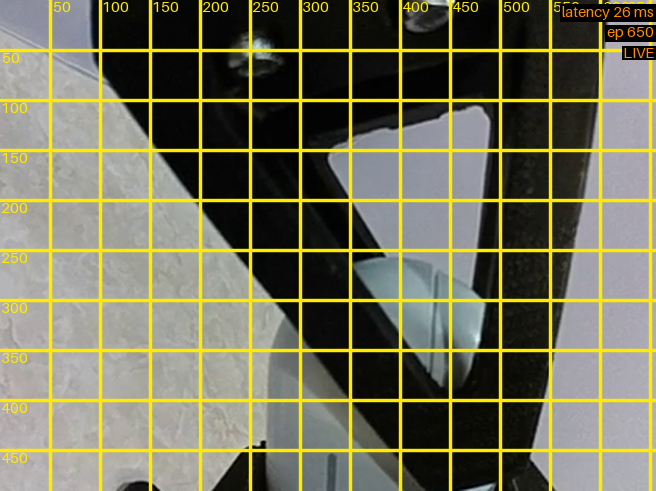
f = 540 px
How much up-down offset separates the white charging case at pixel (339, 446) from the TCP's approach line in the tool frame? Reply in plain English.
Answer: Approximately 2.1 centimetres up.
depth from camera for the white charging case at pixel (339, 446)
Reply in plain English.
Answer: About 7.4 centimetres.
